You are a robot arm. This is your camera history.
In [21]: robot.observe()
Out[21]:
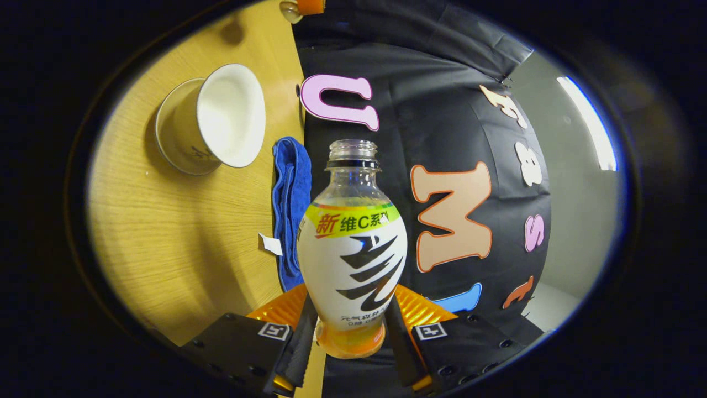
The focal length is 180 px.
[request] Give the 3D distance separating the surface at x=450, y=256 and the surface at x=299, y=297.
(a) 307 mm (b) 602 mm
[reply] (b) 602 mm
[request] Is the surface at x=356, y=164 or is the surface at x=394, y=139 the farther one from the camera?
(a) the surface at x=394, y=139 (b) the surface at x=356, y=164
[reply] (a) the surface at x=394, y=139
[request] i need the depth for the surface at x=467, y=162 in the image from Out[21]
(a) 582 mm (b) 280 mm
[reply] (a) 582 mm
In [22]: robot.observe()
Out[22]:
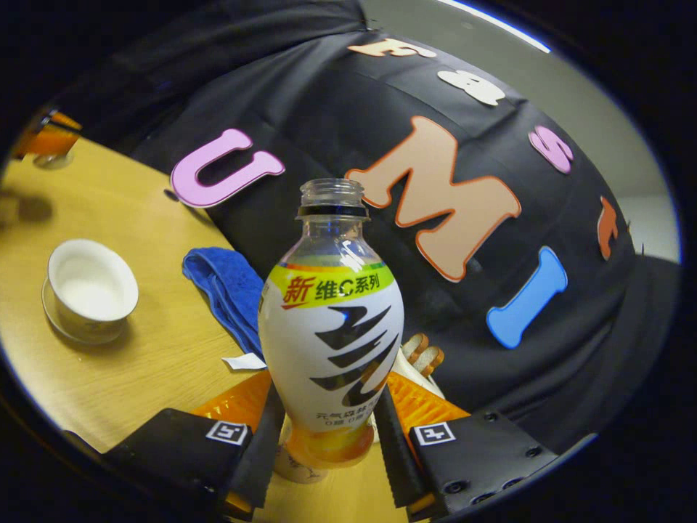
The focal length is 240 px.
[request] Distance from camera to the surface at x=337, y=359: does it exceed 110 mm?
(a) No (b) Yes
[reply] (a) No
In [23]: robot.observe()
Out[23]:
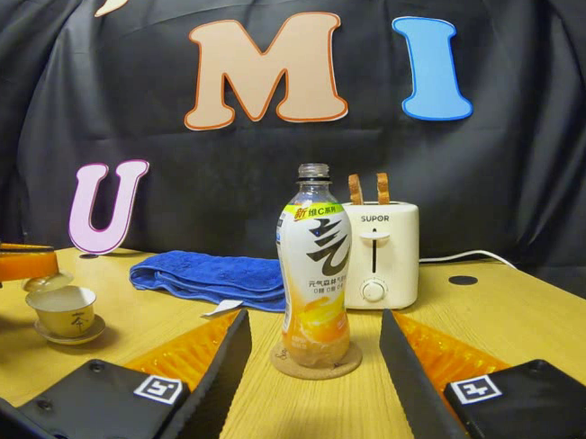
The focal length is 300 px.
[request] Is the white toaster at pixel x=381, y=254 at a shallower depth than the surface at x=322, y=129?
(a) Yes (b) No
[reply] (a) Yes
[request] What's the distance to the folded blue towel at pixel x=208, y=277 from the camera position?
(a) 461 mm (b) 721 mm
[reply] (a) 461 mm
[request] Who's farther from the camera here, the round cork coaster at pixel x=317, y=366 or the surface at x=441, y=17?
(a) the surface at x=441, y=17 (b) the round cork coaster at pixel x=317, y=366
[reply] (a) the surface at x=441, y=17
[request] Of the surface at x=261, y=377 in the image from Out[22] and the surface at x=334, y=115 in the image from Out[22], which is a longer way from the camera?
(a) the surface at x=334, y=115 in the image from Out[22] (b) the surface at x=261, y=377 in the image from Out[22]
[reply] (a) the surface at x=334, y=115 in the image from Out[22]
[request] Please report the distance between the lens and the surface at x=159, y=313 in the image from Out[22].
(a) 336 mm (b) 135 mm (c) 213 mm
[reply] (c) 213 mm
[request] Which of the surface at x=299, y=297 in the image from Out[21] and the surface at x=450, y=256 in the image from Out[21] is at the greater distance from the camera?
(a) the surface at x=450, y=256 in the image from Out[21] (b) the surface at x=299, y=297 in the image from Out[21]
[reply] (a) the surface at x=450, y=256 in the image from Out[21]
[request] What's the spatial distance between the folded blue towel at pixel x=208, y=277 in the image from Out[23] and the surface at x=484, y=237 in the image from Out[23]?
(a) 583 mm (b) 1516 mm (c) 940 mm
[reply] (a) 583 mm
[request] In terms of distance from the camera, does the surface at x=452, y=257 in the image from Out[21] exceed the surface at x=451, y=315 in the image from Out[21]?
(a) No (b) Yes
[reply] (b) Yes
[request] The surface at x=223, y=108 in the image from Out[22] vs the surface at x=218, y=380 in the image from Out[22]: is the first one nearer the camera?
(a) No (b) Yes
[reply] (a) No
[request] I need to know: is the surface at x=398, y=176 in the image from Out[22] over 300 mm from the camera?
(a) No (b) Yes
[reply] (b) Yes
